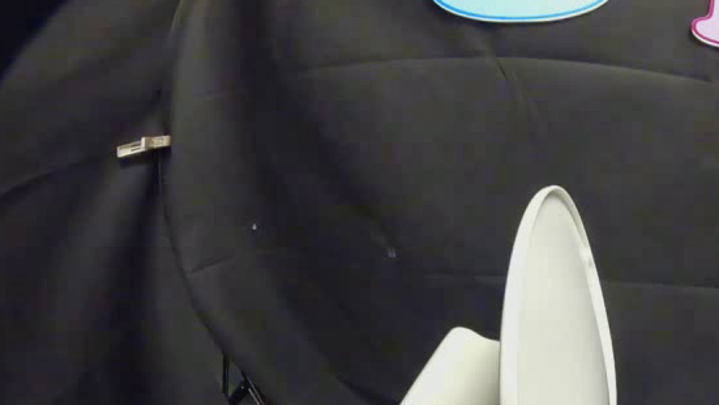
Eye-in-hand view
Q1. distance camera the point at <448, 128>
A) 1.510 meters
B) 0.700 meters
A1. B) 0.700 meters

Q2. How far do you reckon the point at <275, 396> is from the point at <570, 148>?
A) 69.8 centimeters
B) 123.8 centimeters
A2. B) 123.8 centimeters

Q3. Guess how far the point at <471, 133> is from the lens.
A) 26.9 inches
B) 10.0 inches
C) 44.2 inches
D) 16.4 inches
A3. A) 26.9 inches

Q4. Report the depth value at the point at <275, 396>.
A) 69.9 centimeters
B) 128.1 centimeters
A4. B) 128.1 centimeters

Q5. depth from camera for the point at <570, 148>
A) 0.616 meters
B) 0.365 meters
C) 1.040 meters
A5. A) 0.616 meters

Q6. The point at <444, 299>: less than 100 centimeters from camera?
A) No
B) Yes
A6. B) Yes

